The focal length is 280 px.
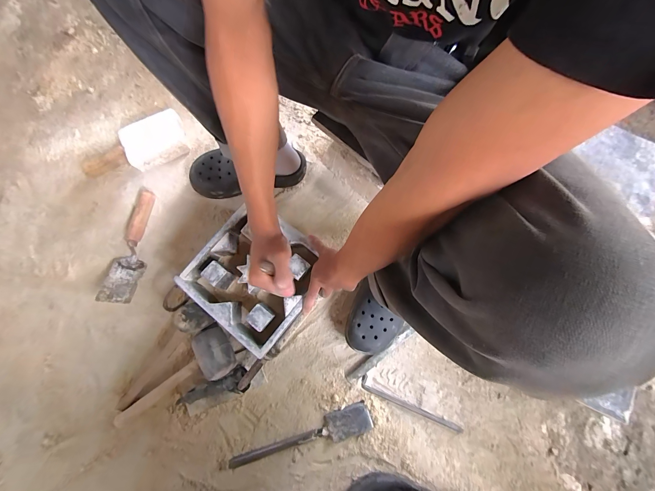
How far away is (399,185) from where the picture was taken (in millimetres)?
219

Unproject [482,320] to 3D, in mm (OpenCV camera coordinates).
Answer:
(92, 45, 165)

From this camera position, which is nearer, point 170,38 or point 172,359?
point 170,38

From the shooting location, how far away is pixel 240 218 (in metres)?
0.562

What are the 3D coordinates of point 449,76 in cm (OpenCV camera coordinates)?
(14.6, -20.3, 33.4)

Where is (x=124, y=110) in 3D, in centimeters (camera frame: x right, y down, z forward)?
(-55.7, -37.0, 76.3)

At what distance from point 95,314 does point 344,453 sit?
65.0 cm

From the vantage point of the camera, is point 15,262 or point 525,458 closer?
point 525,458

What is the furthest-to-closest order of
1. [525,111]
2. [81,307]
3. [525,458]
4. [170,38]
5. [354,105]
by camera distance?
[81,307], [525,458], [170,38], [354,105], [525,111]

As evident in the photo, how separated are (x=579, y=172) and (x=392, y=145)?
18.5cm

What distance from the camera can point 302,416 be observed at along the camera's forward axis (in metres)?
0.602

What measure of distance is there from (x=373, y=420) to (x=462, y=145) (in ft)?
1.970

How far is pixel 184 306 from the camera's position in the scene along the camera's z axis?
56.4cm

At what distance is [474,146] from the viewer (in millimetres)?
169

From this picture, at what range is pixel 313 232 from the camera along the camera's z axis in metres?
0.681

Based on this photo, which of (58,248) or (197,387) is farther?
(58,248)

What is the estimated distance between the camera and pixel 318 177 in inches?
28.03

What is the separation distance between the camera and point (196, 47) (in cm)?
41.4

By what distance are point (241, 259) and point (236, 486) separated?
1.538 feet

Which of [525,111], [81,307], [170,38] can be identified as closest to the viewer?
[525,111]

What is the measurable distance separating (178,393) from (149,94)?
30.93 inches

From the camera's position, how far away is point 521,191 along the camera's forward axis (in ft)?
0.595

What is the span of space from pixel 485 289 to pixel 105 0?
0.551m
